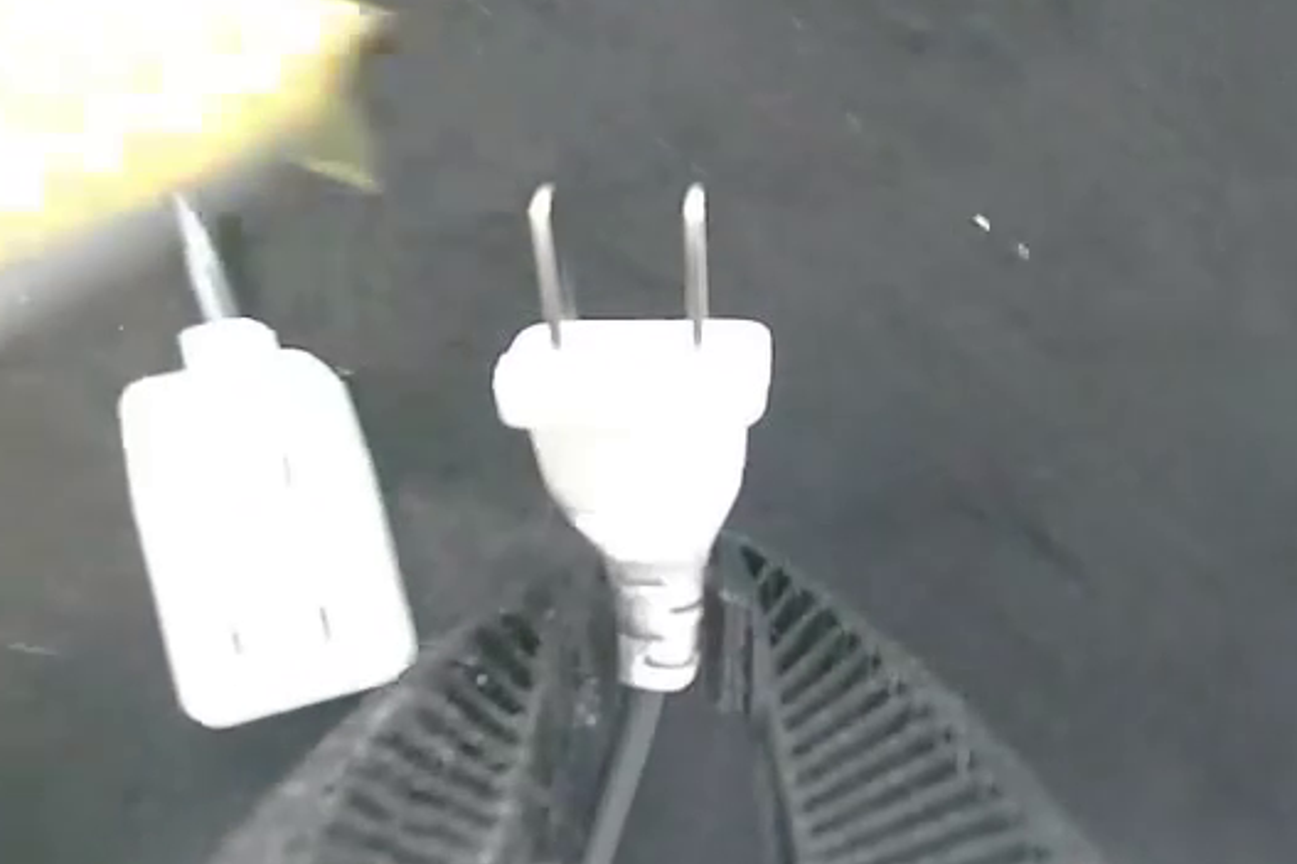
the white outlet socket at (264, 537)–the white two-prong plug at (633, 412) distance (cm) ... 8.0
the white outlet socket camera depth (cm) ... 15.8
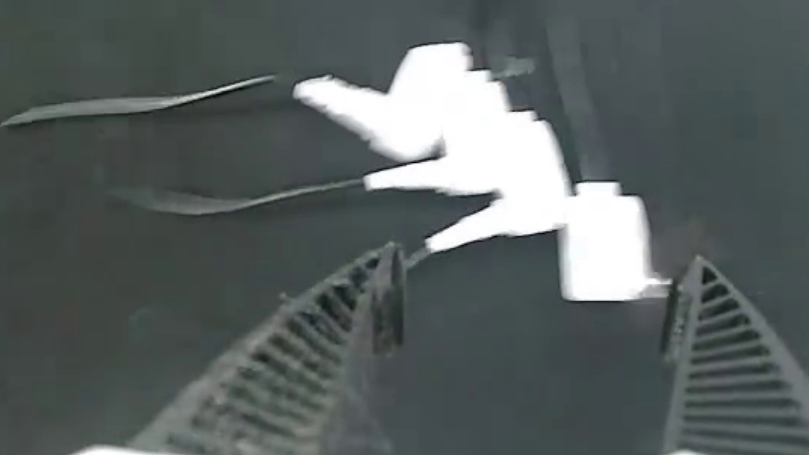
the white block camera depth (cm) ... 32.8
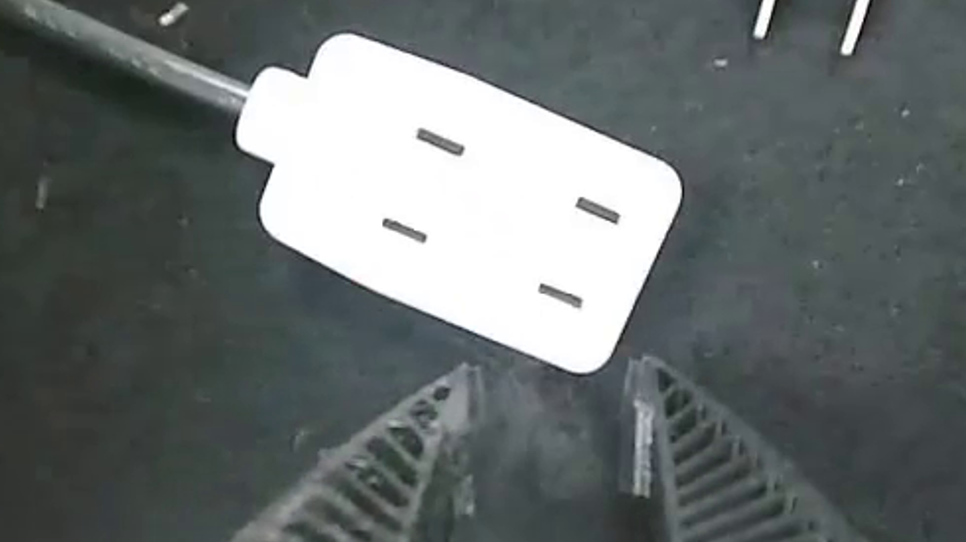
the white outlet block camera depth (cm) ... 12.0
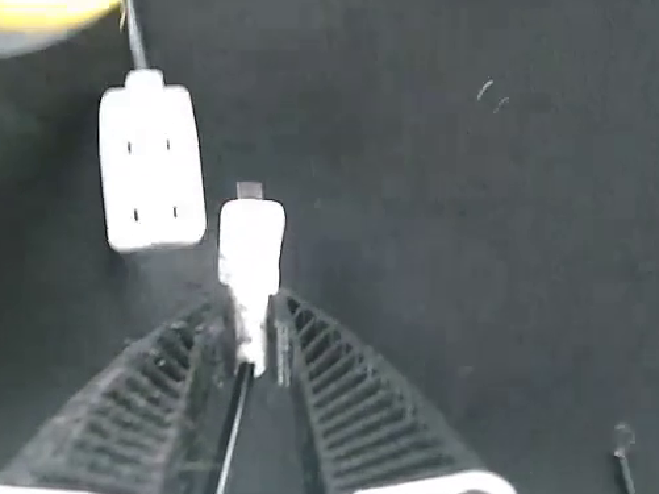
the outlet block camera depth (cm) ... 18.6
